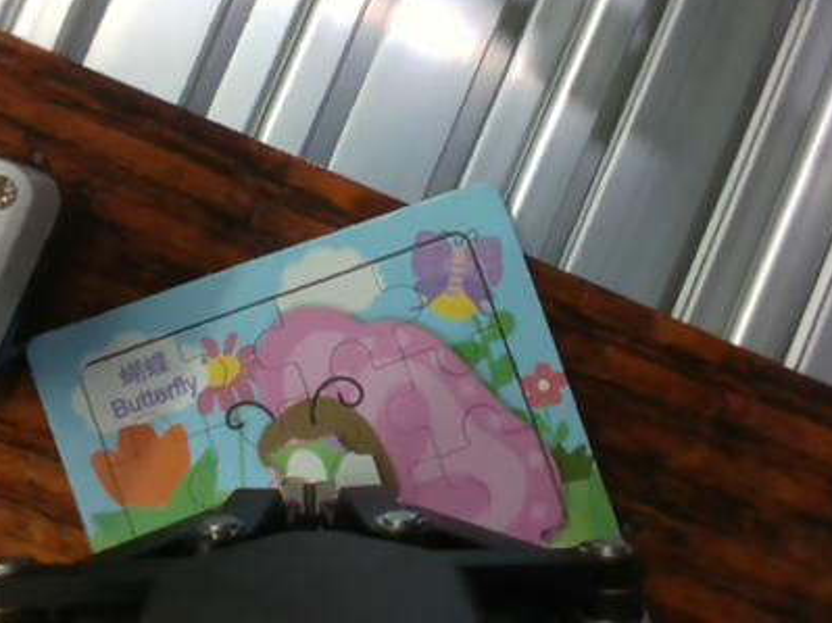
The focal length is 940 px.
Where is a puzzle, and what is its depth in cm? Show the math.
Position in the image: (351, 365)
Edges: (85, 517), (556, 355)
Size in pixels = sqrt((556 - 85)**2 + (517 - 355)**2) = 498 px
True size ~ 14.7 cm
Distance = focal length * true size / size in pixels = 940 * 14.7 / 498 = 27.7 cm
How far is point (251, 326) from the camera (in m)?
0.277
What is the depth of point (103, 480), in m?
0.275
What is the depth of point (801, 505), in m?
0.292
